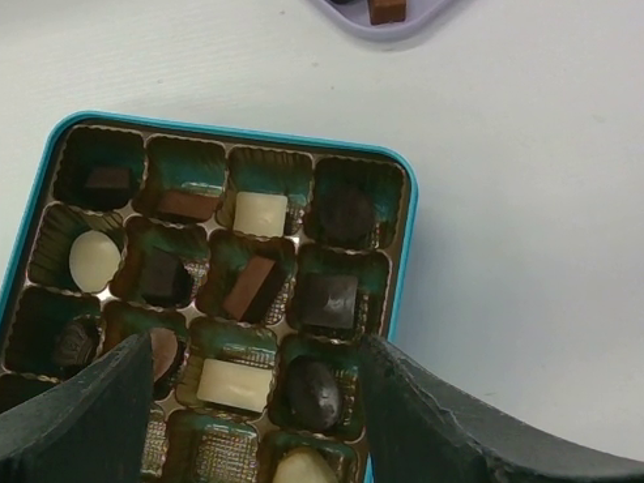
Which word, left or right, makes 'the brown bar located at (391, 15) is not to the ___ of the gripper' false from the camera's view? right
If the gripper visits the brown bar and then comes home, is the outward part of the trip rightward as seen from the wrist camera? yes
